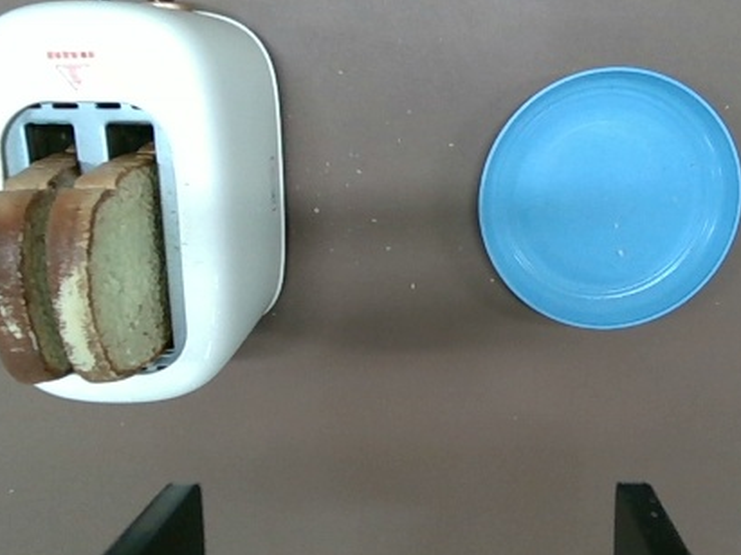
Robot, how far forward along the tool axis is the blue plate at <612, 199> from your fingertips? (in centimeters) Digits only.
38.2

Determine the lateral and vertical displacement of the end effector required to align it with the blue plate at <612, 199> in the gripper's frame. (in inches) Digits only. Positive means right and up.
[5.2, 2.2]

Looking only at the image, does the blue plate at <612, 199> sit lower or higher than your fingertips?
higher

